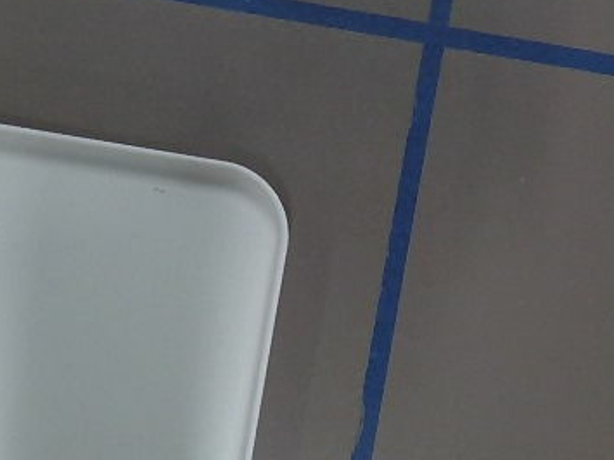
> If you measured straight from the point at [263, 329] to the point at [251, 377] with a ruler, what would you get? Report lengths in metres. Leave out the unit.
0.024
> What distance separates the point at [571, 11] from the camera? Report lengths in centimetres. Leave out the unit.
39.7
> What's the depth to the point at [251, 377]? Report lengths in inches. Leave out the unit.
15.1
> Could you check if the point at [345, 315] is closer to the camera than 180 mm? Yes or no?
no
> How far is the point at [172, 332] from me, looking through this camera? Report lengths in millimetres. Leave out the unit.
384
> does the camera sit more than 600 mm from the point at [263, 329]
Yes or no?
no
